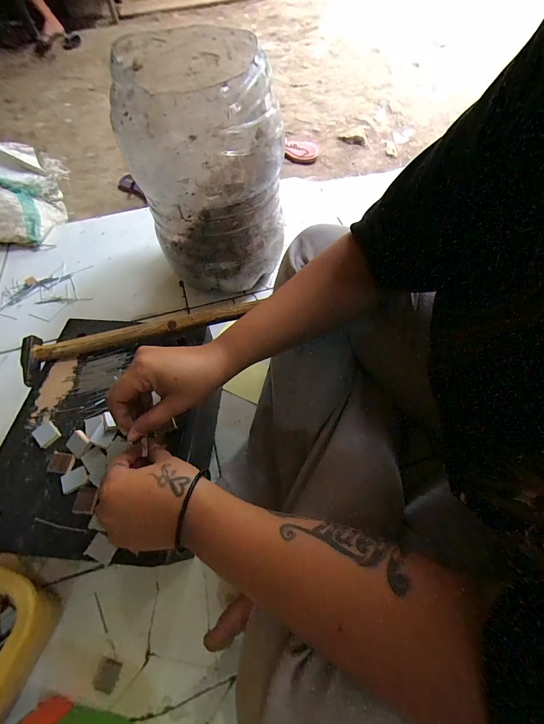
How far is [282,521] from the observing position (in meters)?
0.217

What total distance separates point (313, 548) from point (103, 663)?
0.338 metres

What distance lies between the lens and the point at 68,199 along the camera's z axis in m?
1.003

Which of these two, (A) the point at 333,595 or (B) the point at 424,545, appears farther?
(B) the point at 424,545

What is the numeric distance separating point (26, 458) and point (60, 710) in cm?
26.5

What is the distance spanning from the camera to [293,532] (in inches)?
8.11

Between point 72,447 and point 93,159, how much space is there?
1.223 metres

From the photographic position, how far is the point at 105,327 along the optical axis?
1.355 feet

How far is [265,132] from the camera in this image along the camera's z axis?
392mm

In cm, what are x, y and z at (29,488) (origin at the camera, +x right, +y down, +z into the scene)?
(-24.9, 13.0, 30.4)

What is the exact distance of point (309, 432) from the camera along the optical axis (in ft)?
1.192

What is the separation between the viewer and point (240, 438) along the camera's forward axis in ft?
1.516

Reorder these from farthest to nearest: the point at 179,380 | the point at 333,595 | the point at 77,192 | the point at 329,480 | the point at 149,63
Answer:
1. the point at 77,192
2. the point at 149,63
3. the point at 329,480
4. the point at 179,380
5. the point at 333,595

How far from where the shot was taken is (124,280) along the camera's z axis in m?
0.653

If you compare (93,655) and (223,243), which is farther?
(223,243)

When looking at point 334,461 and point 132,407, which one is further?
point 334,461

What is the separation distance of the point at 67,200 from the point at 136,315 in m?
0.737

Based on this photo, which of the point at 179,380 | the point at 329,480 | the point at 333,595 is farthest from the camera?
the point at 329,480

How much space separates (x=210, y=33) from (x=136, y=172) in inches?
8.92

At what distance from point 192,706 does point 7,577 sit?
0.788ft

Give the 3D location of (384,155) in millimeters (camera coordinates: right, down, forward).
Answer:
(400, -732, 1047)

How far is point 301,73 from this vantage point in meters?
1.455

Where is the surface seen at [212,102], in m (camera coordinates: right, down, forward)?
(-0.068, -0.301, 0.341)
